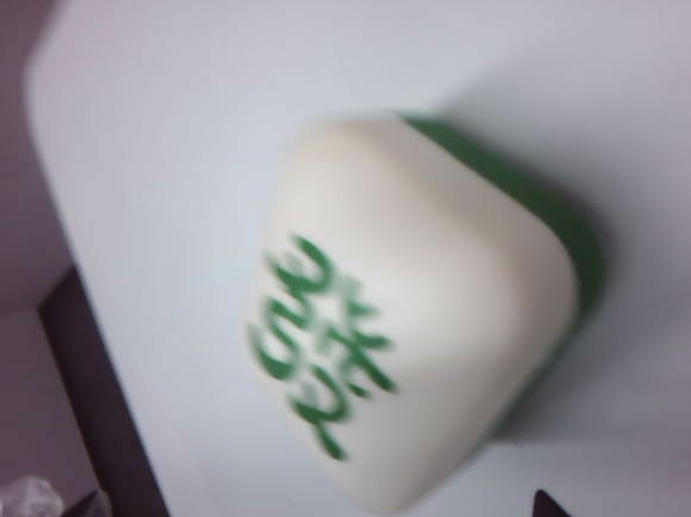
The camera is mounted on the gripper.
Q1. How wide should I open the fingers to get around the mahjong?
A1. 3.2 inches

Q2. Where along the depth axis is the mahjong, counting from the camera?
A2. 4.7 inches

